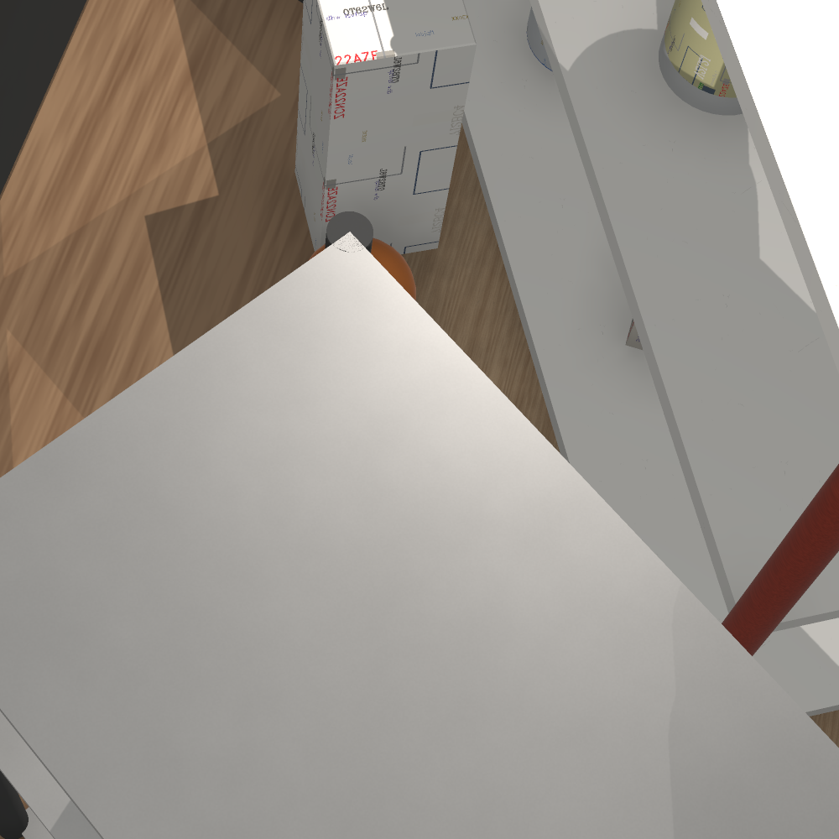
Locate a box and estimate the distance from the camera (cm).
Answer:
(382, 114), 95.5 cm

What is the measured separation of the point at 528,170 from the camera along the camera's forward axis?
3.651 ft

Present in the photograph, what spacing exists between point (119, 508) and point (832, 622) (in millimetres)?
518

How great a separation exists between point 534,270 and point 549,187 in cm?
5.8

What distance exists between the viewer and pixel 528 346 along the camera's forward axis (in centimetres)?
107.7

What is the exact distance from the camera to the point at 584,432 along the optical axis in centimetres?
104.4

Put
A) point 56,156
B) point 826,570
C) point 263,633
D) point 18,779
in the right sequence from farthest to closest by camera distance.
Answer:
1. point 56,156
2. point 826,570
3. point 18,779
4. point 263,633

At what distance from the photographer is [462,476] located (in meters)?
0.63

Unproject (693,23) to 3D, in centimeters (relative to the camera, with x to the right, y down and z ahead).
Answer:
(12.7, -18.3, 86.6)

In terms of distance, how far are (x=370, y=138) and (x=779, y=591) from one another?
36.3cm

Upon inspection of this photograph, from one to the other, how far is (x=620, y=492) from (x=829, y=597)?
23.5cm

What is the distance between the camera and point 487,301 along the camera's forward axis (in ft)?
3.57

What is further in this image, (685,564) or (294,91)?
(294,91)

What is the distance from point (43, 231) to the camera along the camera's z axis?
1.08 m

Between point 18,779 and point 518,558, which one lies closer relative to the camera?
point 518,558

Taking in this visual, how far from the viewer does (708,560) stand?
1.02 meters

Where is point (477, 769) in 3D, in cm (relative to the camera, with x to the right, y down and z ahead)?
(1.8, 10.9, 58.5)

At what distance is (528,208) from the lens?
110.2 centimetres
